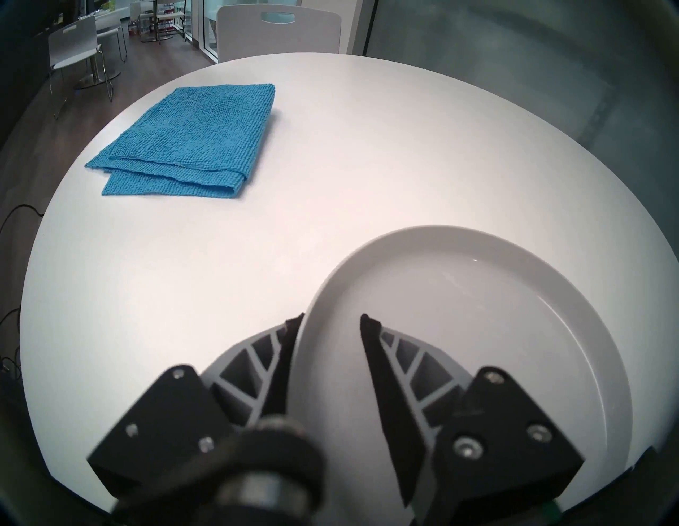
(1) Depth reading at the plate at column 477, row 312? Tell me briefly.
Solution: I'd say 14.1 cm.
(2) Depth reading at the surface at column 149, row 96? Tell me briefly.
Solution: I'd say 25.1 cm.
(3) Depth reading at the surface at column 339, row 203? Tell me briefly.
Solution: I'd say 18.4 cm.
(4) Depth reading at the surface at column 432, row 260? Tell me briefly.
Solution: I'd say 15.6 cm.
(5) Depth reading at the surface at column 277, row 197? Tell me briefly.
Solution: I'd say 17.6 cm.
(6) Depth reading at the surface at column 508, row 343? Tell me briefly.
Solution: I'd say 13.2 cm.
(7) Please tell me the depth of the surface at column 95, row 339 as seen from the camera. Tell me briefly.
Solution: The surface at column 95, row 339 sits about 9.7 cm away.
